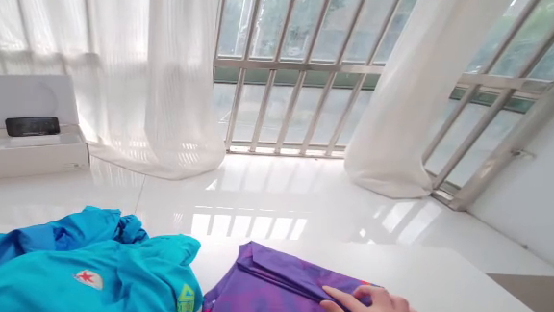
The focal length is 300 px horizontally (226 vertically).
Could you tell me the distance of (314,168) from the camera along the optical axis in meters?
1.315

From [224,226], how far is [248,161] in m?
0.491

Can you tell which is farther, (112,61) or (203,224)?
(203,224)

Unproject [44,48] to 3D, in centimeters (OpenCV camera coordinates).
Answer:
(-71.2, -45.6, 79.9)

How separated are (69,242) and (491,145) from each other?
1.064m

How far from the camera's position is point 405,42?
1.048m

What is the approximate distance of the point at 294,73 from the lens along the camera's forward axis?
1109mm

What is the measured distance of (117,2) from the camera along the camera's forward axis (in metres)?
0.791

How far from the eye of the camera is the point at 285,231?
1.498 meters

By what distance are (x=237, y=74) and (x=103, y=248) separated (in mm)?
873

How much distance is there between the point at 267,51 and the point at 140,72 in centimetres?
41.3

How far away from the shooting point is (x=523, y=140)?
0.946 m

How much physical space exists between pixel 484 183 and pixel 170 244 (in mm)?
906

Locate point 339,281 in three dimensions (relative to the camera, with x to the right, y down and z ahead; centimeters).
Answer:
(9.5, 26.6, 51.6)

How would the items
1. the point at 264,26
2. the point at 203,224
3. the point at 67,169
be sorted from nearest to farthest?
the point at 67,169 < the point at 264,26 < the point at 203,224

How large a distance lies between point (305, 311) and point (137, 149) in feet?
2.683

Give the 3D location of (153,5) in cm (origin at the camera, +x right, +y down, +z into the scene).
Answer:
(-33.8, -55.0, 81.0)

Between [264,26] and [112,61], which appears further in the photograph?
[264,26]

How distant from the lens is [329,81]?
1.155 metres

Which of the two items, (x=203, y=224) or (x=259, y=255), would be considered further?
(x=203, y=224)

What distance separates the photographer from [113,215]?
0.462m

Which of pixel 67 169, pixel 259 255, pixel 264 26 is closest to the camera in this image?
pixel 259 255

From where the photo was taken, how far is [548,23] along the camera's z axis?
92.1cm
